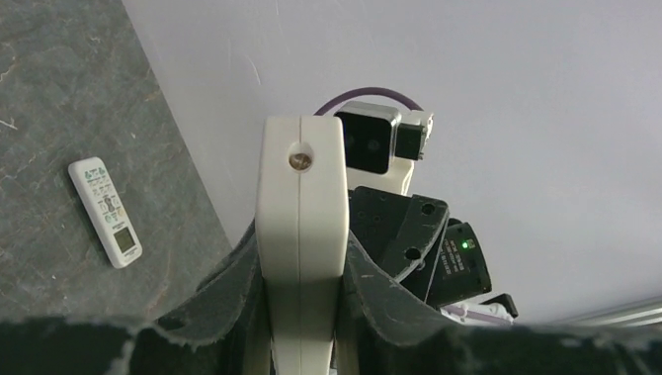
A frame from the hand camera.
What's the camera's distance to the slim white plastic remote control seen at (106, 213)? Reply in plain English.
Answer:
Looking through the camera, the slim white plastic remote control seen at (106, 213) is about 18.8 inches away.
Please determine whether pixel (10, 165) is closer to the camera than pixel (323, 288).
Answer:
no
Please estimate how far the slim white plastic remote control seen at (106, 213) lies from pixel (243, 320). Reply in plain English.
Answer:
A string stretched from the slim white plastic remote control seen at (106, 213) to pixel (243, 320) would measure 18.5 inches.
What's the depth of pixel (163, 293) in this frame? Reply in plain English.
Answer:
Pixel (163, 293) lies at roughly 22.5 inches from the camera.
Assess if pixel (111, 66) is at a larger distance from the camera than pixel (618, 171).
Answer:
no
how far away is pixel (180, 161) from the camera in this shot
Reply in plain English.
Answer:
Pixel (180, 161) is at a depth of 28.7 inches.
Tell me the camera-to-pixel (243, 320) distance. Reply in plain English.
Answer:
The camera is separated from pixel (243, 320) by 3.1 inches.
